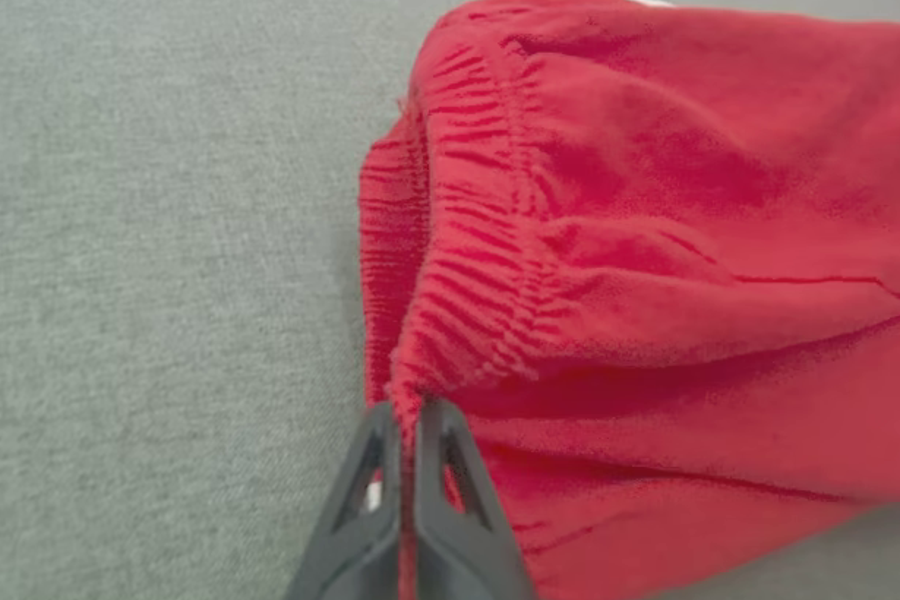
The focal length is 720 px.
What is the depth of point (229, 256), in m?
0.18
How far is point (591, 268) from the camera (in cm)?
13.1
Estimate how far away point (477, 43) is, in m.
0.15
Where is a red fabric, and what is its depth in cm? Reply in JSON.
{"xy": [798, 272], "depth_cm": 15.8}
